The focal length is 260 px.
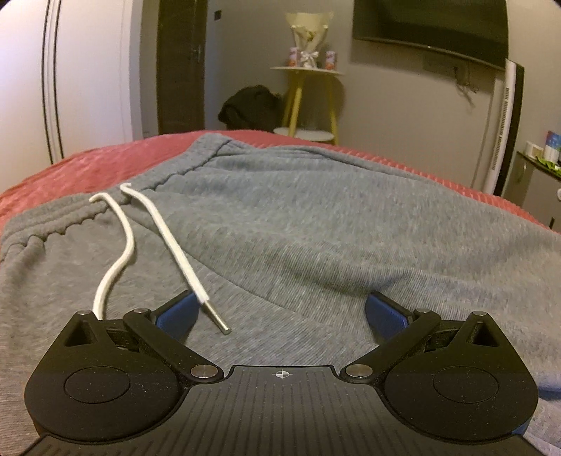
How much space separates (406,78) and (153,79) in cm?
274.0

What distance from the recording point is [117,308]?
0.131 m

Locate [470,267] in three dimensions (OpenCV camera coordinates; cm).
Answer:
(14.6, 2.7, 16.1)

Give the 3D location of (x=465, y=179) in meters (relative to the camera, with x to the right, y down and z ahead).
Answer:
(1.152, -0.328, 1.314)

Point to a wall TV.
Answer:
(431, 27)

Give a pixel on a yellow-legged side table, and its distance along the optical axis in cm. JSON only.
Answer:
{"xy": [309, 94], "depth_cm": 163.5}

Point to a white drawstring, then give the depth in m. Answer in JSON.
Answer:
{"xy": [170, 244], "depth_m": 0.163}

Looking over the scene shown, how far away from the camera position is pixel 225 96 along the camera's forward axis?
2085 millimetres

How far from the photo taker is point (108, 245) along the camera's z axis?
0.578 ft

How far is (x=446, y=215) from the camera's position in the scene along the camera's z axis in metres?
0.199

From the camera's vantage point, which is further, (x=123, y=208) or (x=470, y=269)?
(x=123, y=208)

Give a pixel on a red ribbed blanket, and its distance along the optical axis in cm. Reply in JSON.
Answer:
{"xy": [87, 164], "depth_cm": 37.7}

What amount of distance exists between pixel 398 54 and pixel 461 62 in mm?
400

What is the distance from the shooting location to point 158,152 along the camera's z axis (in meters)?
0.420

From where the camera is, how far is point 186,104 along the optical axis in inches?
95.19

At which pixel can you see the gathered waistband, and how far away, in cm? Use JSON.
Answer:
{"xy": [75, 214], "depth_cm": 19.5}

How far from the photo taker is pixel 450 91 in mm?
1131

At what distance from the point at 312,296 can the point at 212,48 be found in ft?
8.387

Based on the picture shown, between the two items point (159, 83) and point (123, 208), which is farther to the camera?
point (159, 83)

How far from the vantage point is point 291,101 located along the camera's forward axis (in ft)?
5.182

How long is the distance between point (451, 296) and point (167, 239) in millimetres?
187

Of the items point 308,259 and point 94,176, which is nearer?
point 308,259
